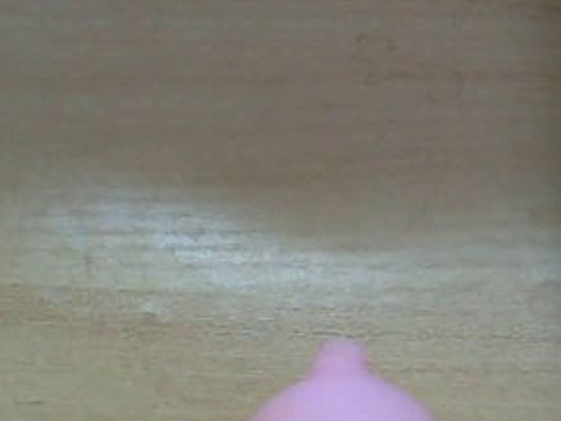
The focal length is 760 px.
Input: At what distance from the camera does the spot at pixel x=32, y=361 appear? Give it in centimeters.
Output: It's roughly 11.7 centimeters from the lens.
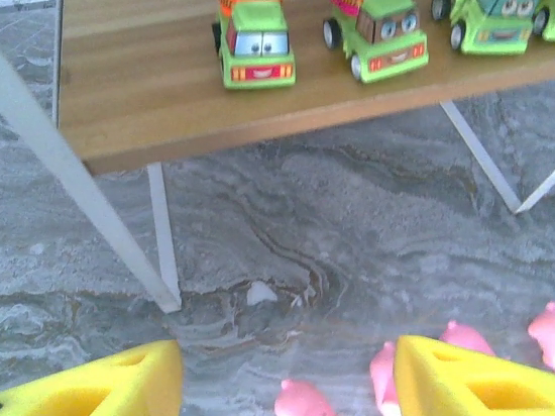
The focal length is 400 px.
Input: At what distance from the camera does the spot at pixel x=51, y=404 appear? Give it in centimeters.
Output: It's roughly 6.7 centimeters from the lens.
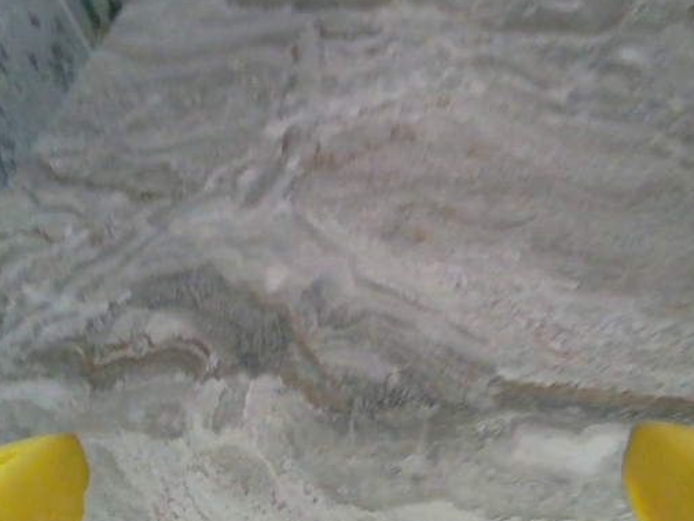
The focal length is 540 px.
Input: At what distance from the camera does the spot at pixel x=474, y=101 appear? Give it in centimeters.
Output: It's roughly 30.1 centimeters from the lens.
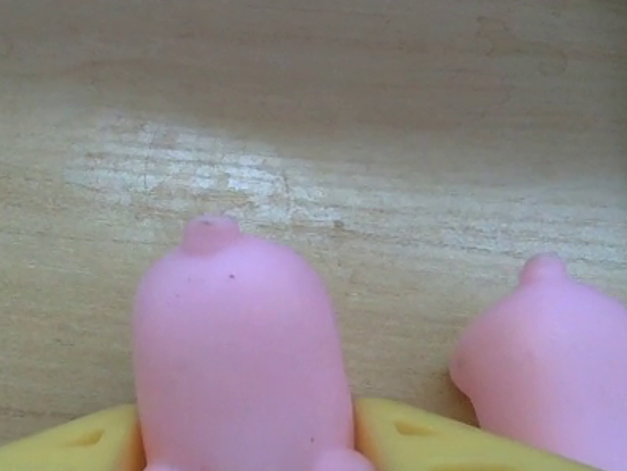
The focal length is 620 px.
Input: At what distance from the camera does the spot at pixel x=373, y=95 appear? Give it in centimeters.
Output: It's roughly 14.0 centimeters from the lens.
